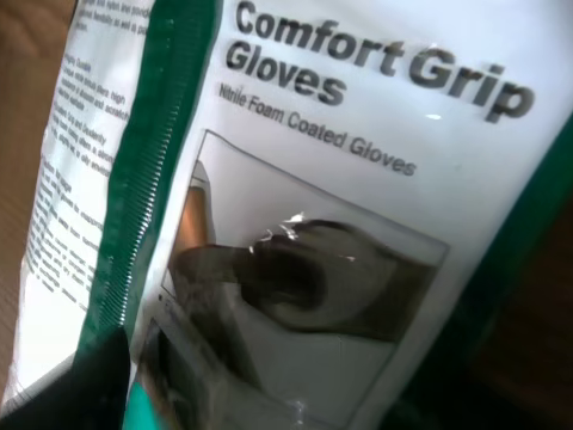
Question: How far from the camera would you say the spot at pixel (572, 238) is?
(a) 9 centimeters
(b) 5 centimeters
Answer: (a) 9 centimeters

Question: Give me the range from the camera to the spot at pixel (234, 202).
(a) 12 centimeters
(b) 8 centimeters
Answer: (b) 8 centimeters

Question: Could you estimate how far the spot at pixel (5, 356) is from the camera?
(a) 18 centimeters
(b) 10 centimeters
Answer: (a) 18 centimeters

